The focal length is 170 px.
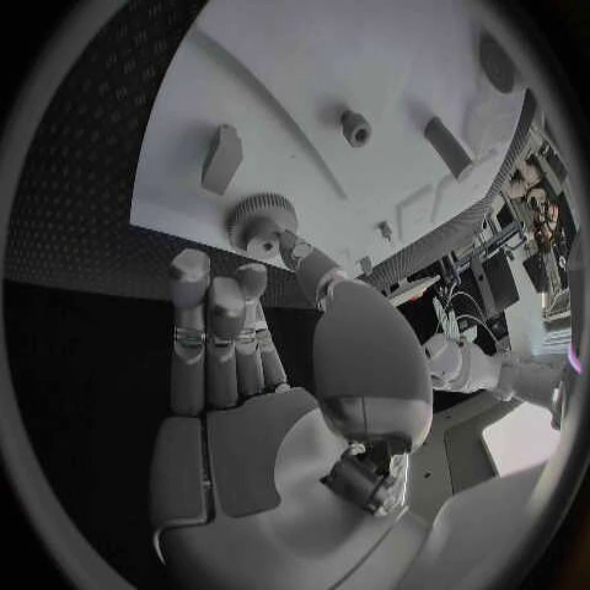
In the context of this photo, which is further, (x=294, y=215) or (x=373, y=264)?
(x=373, y=264)

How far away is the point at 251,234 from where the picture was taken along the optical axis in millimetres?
122

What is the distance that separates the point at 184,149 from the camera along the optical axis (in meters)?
0.067

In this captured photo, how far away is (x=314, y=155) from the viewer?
9.6 centimetres

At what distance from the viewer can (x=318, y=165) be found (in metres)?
0.104

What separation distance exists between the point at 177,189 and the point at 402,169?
17.5 cm

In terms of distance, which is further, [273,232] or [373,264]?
[373,264]

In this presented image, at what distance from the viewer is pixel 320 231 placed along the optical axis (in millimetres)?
177

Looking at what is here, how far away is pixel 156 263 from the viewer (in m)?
0.138

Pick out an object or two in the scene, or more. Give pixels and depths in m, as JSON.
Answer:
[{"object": "gear", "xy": [259, 224], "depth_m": 0.120}]

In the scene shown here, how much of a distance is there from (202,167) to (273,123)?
0.047m

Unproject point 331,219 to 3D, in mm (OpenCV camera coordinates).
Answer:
(42, -62, 162)

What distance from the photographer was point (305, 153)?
9.4cm

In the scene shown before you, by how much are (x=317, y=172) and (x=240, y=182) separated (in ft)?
0.184

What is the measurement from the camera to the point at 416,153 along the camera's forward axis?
0.299ft

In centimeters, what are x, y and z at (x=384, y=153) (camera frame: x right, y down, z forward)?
(6.7, -8.1, 9.1)

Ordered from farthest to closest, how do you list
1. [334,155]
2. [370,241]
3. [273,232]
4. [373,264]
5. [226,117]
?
1. [373,264]
2. [370,241]
3. [273,232]
4. [334,155]
5. [226,117]

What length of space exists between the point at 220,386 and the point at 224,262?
0.123m
